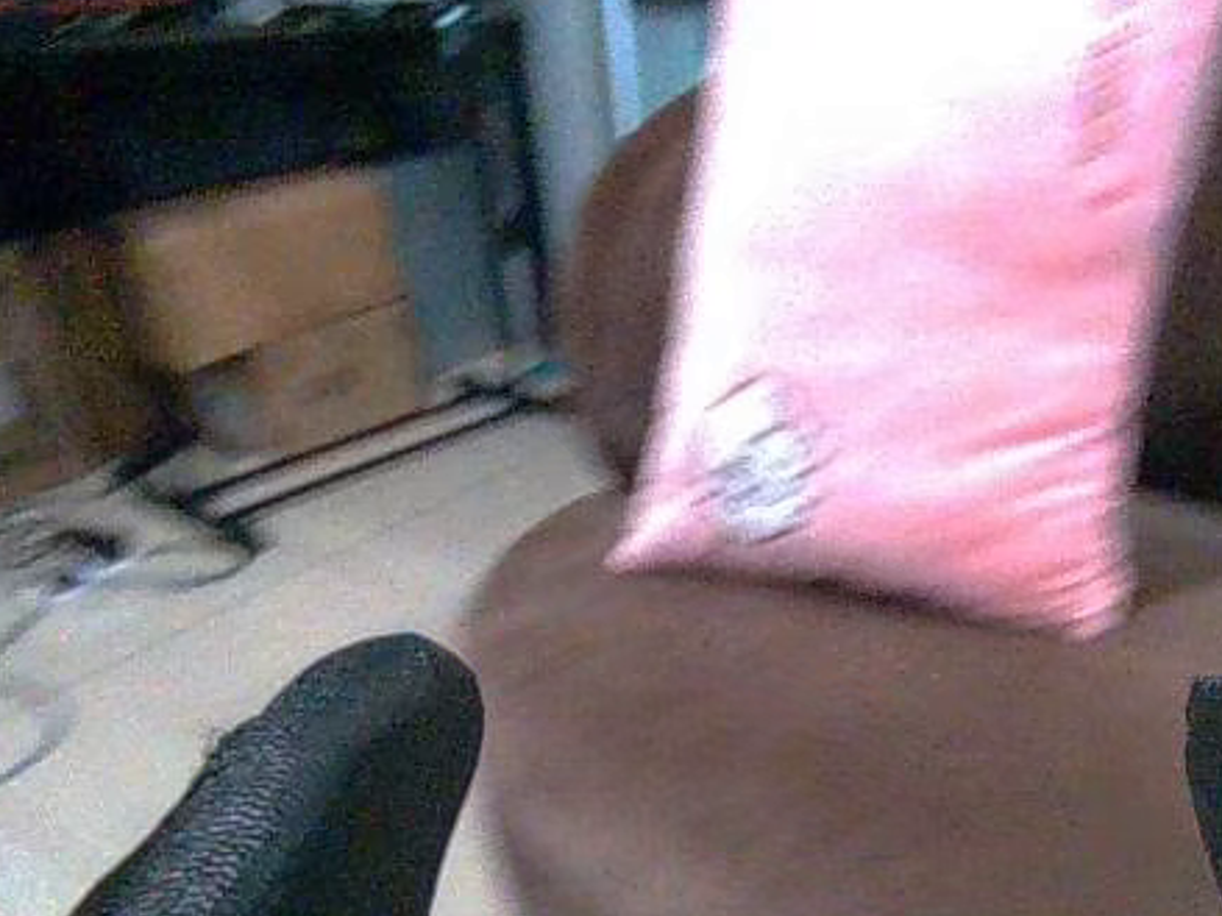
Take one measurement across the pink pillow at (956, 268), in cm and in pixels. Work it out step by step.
Physical size ≈ 25.3 cm
Opposite edges: (686, 219), (1157, 305)
Size in pixels = √((1157 - 686)² + (305 - 219)²) = 479 px
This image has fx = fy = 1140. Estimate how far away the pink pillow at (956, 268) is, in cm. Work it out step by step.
Distance = focal length × physical size / size in pixels = 1140 × 25.3 / 479 = 60.2 cm
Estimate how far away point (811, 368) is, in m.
0.579
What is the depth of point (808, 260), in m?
0.573
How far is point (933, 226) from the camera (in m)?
0.549
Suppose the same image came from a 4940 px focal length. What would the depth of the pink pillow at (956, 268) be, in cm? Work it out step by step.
Distance = focal length × physical size / size in pixels = 4940 × 25.3 / 479 = 260.9 cm
